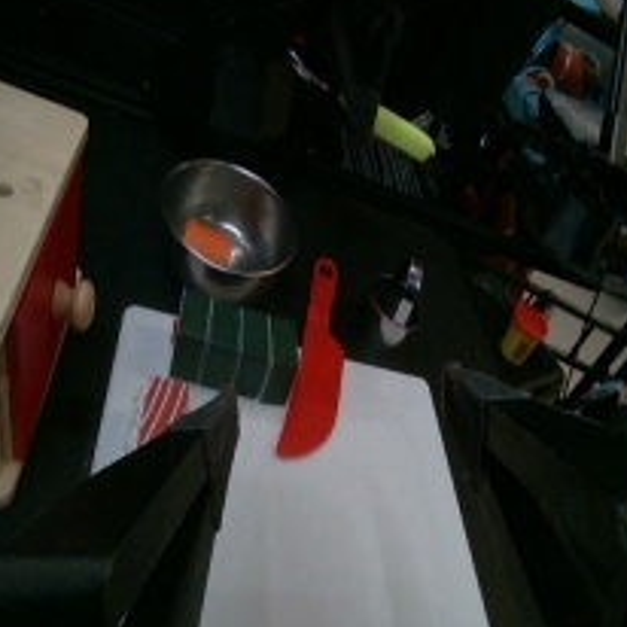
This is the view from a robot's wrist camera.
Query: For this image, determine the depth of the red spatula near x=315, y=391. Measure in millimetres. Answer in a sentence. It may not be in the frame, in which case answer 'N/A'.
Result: From where the picture was taken, the red spatula near x=315, y=391 is about 383 mm away.
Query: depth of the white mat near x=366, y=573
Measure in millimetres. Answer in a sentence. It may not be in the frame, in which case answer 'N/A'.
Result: From where the picture was taken, the white mat near x=366, y=573 is about 317 mm away.
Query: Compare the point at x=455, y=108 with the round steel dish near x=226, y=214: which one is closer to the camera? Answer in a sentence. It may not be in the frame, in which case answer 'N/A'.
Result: Looking at the point at x=455, y=108 and the round steel dish near x=226, y=214, what sits nearer the lens is the round steel dish near x=226, y=214.
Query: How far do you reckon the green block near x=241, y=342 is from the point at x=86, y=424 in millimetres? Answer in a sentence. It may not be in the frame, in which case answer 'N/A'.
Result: The actual distance between the green block near x=241, y=342 and the point at x=86, y=424 is close to 106 mm.
